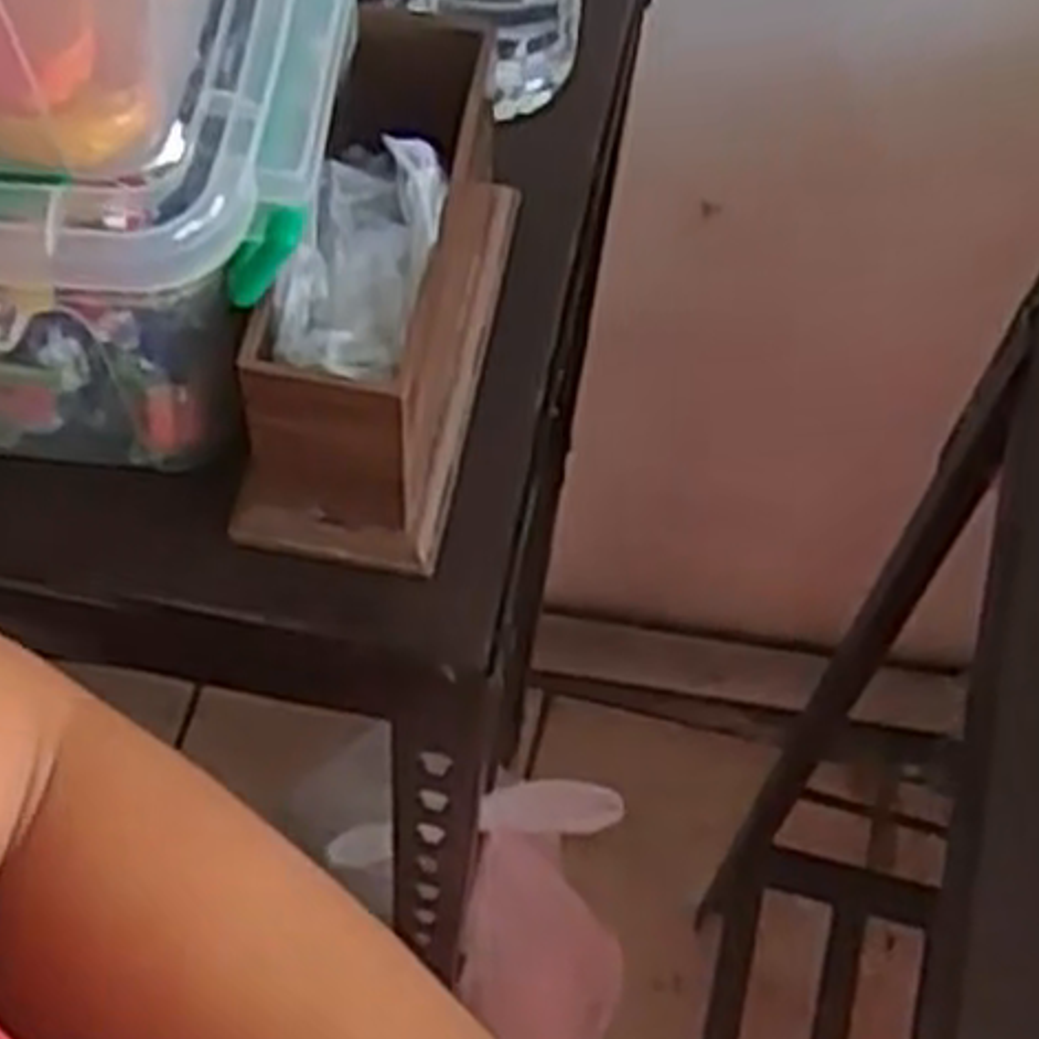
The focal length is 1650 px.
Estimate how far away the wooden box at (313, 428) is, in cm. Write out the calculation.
Opposite edges: (440, 22), (313, 559)
True span ≈ 16.6 cm
Apparent span = √((440 − 313)² + (559 − 22)²) = 552 px
Distance from the camera = focal length × true span ÷ apparent span = 1650 × 16.6 ÷ 552 = 49.6 cm
